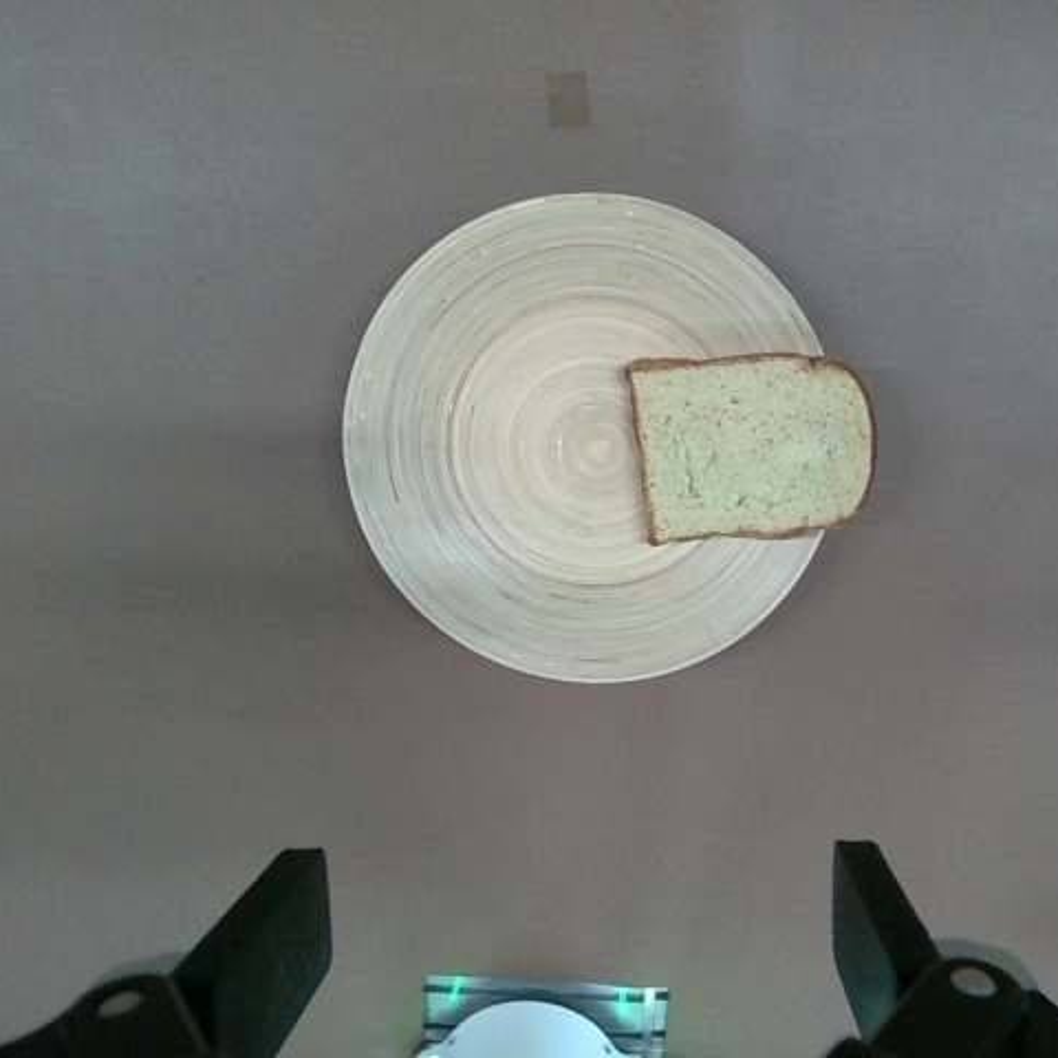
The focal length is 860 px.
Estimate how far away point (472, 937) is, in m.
0.67
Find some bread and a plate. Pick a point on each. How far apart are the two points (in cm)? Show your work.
Bread: at (757, 446), depth ≈ 51.2 cm
Plate: at (488, 413), depth ≈ 54.3 cm
Offset across the image ≈ 16.8 cm
Depth offset = 54.3 − 51.2 = 3.1 cm
Total distance = √(offset across the image² + depth offset²) = √(16.8² + 3.1²) = 17.1 cm
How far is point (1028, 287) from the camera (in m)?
0.53
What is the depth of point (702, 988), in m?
0.68
